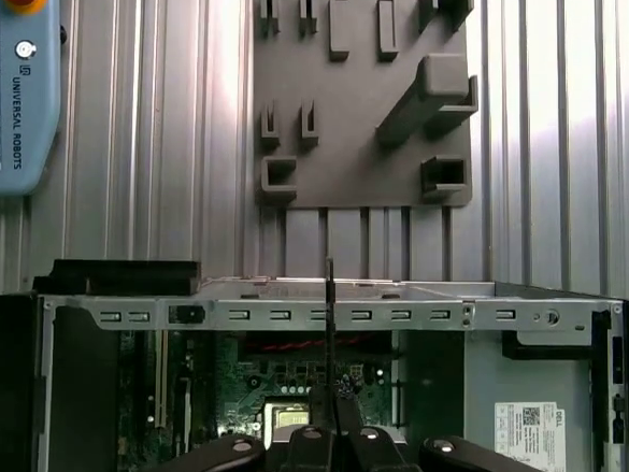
sensor-to-pixel x=43, y=279 distance: 239 mm.
pixel x=11, y=352 depth estimate: 219 mm.
the teach pendant at x=10, y=80 range from camera: 355 mm.
camera-to-pixel x=203, y=409 distance: 336 mm.
d_depth(pixel x=168, y=117, pixel x=429, y=406): 88 mm.
pixel x=398, y=349 depth (from camera): 397 mm.
